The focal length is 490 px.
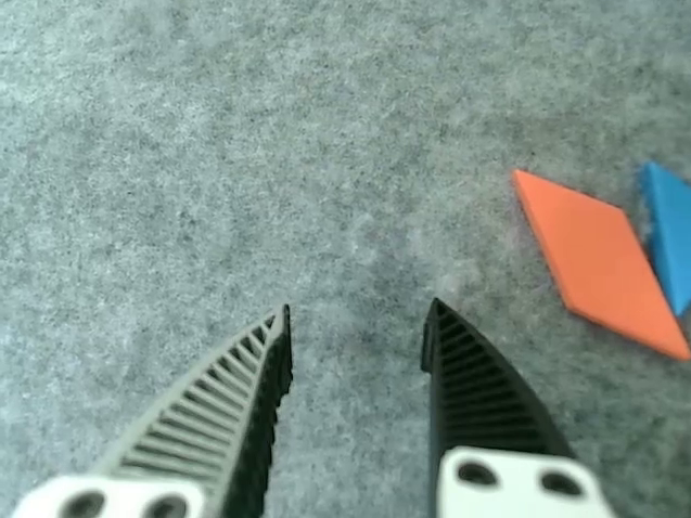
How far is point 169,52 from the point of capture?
199mm

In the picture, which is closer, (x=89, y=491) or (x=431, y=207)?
(x=89, y=491)

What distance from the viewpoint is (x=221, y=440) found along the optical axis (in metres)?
0.083

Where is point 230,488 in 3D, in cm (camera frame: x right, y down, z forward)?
(-1.7, 3.4, 7.4)

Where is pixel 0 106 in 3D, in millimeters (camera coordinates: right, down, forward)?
(-144, -64, 204)

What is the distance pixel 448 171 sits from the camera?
17.3 centimetres

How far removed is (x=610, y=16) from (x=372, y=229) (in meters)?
0.116

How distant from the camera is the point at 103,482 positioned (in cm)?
7.0

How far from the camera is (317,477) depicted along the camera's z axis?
0.158m

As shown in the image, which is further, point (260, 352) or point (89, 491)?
point (260, 352)

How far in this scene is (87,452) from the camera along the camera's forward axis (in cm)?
17.1

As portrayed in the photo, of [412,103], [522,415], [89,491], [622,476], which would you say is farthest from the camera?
[412,103]

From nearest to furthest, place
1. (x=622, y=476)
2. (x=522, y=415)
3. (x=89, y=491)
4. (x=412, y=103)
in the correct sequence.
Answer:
(x=89, y=491) < (x=522, y=415) < (x=622, y=476) < (x=412, y=103)

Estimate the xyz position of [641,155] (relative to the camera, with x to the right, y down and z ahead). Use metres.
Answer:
(0.100, -0.035, 0.167)

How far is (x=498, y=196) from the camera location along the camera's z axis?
0.556 ft

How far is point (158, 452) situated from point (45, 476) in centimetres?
12.4

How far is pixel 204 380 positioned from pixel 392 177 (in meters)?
0.105

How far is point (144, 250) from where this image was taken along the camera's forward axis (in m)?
0.183

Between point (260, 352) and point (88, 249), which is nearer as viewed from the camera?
point (260, 352)

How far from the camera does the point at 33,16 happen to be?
212mm

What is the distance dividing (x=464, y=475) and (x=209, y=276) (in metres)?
0.122

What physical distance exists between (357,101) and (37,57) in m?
0.139

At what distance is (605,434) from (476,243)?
0.071 meters
